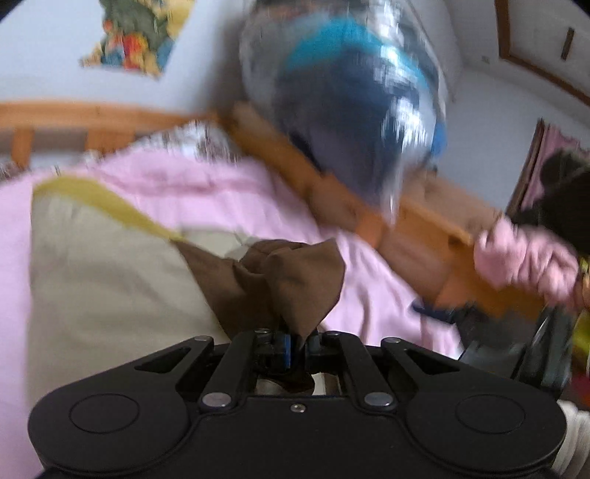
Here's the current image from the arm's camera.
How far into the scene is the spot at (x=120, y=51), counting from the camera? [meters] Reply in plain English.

From the lens, the spot at (x=120, y=51) is about 0.423 m away.

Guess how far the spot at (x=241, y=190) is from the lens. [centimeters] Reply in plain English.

The spot at (x=241, y=190) has a depth from the camera of 50.4 cm.

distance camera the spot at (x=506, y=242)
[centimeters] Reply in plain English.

From where the picture was taken, the spot at (x=506, y=242) is about 33.6 cm away.

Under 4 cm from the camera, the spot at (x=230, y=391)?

Nope.

